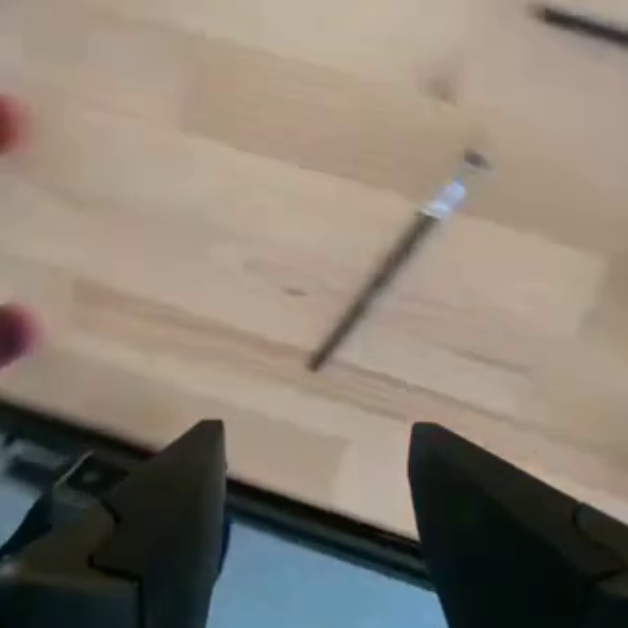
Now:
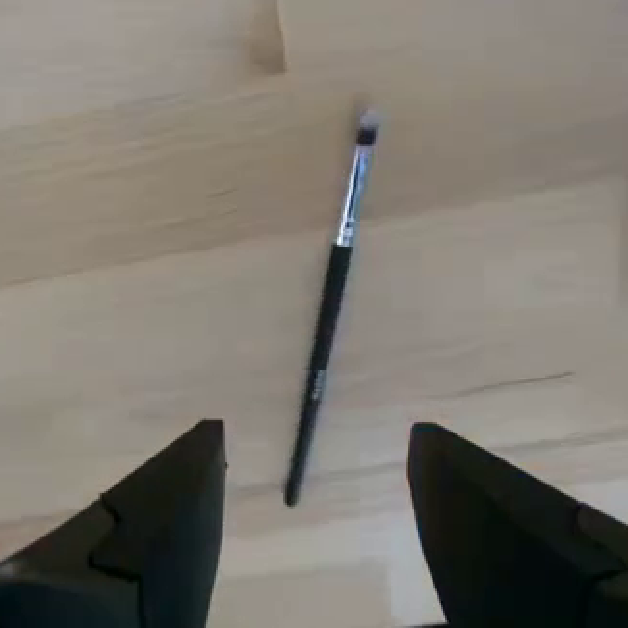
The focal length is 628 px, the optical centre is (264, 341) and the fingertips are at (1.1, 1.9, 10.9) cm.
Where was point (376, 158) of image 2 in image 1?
[480, 178]
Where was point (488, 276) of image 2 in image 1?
[508, 280]
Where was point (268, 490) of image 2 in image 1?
[298, 352]
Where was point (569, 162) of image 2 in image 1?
[580, 233]
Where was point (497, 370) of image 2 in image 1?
[487, 347]
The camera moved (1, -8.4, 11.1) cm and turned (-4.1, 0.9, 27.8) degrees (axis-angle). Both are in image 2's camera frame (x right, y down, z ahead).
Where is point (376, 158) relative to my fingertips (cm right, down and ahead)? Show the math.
In image 1: (480, 178)
Lens distortion: small
Without the rotation = (480, 178) rotated by (4.1, -0.9, -27.8) degrees = (361, 49)
Disparity in y = 49 - 158 = -109 px
Pixels from centre = 49 - 341 = -292 px
Depth = (focal length × move down - pixels from centre × move ahead) / disparity = (628 × (-8.4) - (-292) × 11.1) / (-109) = (-5275.2 - (-3241.2)) / (-109) = -2034 / (-109) = 18.7 cm
Right of the camera = (x - centre x) × depth / focal length = (376 - 264) × 18.7 / 628 = 3.3 cm
Down from the camera = (y - centre y) × depth / focal length = (158 - 341) × 18.7 / 628 = -5.4 cm
Offset = (right, down, depth) - fingertips = (3.3, -5.4, 18.7) - (1.1, 1.9, 10.9) = (2.2, -7.3, 7.8) cm
Is that point where the fingertips would close? no
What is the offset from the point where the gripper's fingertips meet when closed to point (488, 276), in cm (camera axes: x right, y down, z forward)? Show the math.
In image 1: (508, 280)
Lens distortion: small
Without the rotation = (508, 280) rotated by (4.1, -0.9, -27.8) degrees = (433, 130)
Disparity in y = 130 - 276 = -146 px
Pixels from centre = 130 - 341 = -211 px
Depth = (focal length × move down - pixels from centre × move ahead) / disparity = (628 × (-8.4) - (-211) × 11.1) / (-146) = (-5275.2 - (-2342.1)) / (-146) = -2933.1 / (-146) = 20.1 cm
Right of the camera = (x - centre x) × depth / focal length = (488 - 264) × 20.1 / 628 = 7.2 cm
Down from the camera = (y - centre y) × depth / focal length = (276 - 341) × 20.1 / 628 = -2.1 cm
Offset = (right, down, depth) - fingertips = (7.2, -2.1, 20.1) - (1.1, 1.9, 10.9) = (6.1, -4.0, 9.2) cm
Is that point where the fingertips would close? no
